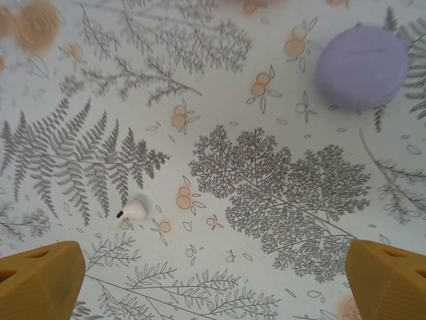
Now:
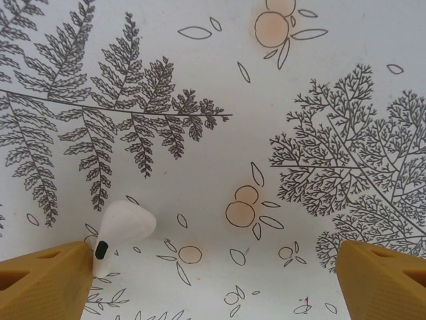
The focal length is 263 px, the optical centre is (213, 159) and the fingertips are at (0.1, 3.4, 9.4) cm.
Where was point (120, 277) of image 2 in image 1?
[135, 242]
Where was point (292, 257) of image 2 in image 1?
[214, 223]
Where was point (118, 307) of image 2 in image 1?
[136, 261]
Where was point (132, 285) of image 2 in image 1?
[141, 247]
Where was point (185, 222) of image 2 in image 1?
[159, 209]
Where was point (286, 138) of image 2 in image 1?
[195, 162]
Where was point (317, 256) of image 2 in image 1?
[227, 222]
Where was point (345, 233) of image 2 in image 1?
[238, 207]
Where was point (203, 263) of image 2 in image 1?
[171, 231]
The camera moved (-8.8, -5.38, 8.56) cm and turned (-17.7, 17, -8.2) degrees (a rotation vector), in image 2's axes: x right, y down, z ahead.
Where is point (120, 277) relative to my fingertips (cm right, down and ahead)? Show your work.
Match in image 1: (135, 242)
Lens distortion: small
Corrected for the turn = (135, 242) rotated by (17.7, -17, 8.2) degrees = (38, 145)
Parallax in y = 145 - 277 = -132 px
Pixels from centre = 145 - 159 = -14 px
Depth = (focal length * move down - pixels from centre * move ahead) / parallax = (263 * (-5.38) - (-14) * 8.56) / (-132) = (-1414.94 - (-119.84)) / (-132) = -1295.1 / (-132) = 9.8 cm
Right of the camera = (x - centre x) * depth / focal length = (120 - 213) * 9.8 / 263 = -3.5 cm
Down from the camera = (y - centre y) * depth / focal length = (277 - 159) * 9.8 / 263 = 4.4 cm
Offset = (right, down, depth) - fingertips = (-3.5, 4.4, 9.8) - (0.1, 3.4, 9.4) = (-3.6, 1.0, 0.4) cm
Would closing now pinch that exact spot? maybe
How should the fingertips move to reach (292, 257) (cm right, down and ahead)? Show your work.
Match in image 1: (214, 223)
Lens distortion: small
Corrected for the turn = (214, 223) rotated by (17.7, -17, 8.2) degrees = (131, 135)
Parallax in x = 131 - 292 = -161 px
Pixels from centre = 131 - 213 = -82 px
Depth = (focal length * move right - pixels from centre * move ahead) / parallax = (263 * (-8.8) - (-82) * 8.56) / (-161) = (-2314.4 - (-701.92)) / (-161) = -1612.48 / (-161) = 10.0 cm
Right of the camera = (x - centre x) * depth / focal length = (292 - 213) * 10.0 / 263 = 3.0 cm
Down from the camera = (y - centre y) * depth / focal length = (257 - 159) * 10.0 / 263 = 3.7 cm
Offset = (right, down, depth) - fingertips = (3.0, 3.7, 10.0) - (0.1, 3.4, 9.4) = (2.9, 0.3, 0.6) cm
Would closing now pinch that exact spot? maybe
